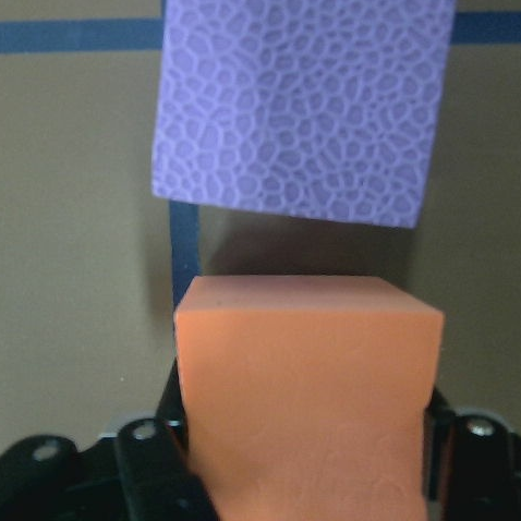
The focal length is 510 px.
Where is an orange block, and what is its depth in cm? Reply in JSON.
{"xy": [310, 401], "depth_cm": 11.9}
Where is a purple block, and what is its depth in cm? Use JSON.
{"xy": [304, 107], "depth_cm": 10.6}
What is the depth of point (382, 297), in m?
0.14
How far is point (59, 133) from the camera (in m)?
0.17
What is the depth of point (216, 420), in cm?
12.0
